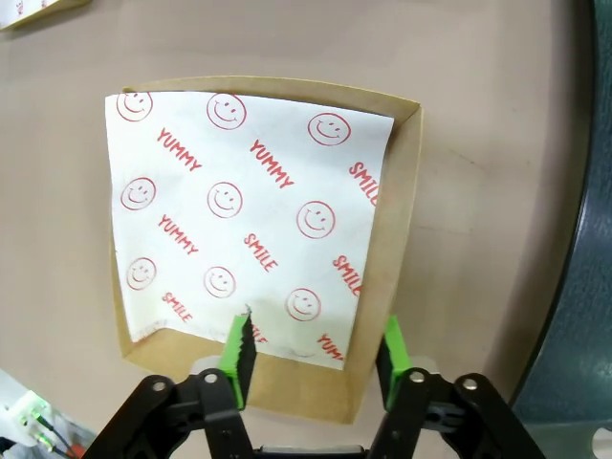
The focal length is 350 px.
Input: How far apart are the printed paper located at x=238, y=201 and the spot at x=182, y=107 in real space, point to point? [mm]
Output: 49 mm
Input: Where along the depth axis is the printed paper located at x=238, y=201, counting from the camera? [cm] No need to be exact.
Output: 15 cm
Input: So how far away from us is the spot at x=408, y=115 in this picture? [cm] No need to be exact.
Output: 13 cm
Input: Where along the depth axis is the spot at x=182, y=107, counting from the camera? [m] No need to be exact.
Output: 0.14 m
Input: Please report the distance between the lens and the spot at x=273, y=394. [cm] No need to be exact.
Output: 16 cm
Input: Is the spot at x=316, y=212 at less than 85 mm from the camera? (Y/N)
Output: N
